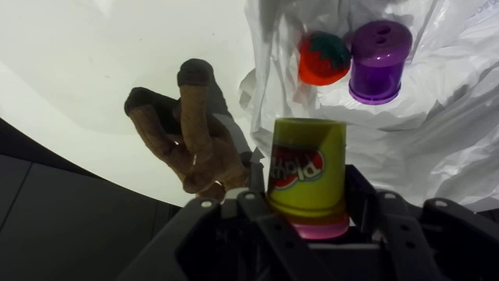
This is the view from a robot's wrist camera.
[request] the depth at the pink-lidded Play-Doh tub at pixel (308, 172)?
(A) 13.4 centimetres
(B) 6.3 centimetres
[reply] (A) 13.4 centimetres
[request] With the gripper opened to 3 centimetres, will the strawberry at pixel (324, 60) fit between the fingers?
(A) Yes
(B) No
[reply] (B) No
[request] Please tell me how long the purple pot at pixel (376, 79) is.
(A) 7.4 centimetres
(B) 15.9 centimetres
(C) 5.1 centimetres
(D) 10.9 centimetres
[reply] (A) 7.4 centimetres
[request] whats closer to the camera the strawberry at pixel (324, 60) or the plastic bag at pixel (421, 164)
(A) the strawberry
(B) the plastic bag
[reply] (A) the strawberry
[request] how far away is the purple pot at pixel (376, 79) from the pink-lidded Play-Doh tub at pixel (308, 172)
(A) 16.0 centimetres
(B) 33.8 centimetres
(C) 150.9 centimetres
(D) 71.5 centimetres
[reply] (A) 16.0 centimetres
